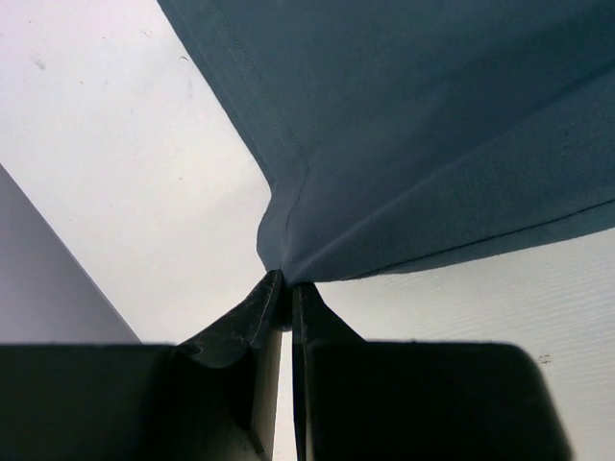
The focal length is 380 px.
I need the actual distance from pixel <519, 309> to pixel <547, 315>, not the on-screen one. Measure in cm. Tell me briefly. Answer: distance from pixel <519, 309> to pixel <547, 315> is roughly 1.4 cm
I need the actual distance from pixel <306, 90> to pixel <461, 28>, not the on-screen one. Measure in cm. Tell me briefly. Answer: distance from pixel <306, 90> to pixel <461, 28> is roughly 7.7 cm
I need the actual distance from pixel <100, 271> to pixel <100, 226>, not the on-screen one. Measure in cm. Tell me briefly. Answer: distance from pixel <100, 271> to pixel <100, 226> is roughly 4.4 cm
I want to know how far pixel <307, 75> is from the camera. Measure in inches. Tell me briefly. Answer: The camera is separated from pixel <307, 75> by 7.6 in.
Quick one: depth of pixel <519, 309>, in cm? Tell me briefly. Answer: Pixel <519, 309> lies at roughly 20.7 cm from the camera.
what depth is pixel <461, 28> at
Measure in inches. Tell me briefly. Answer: From the lens, pixel <461, 28> is about 6.3 in away.
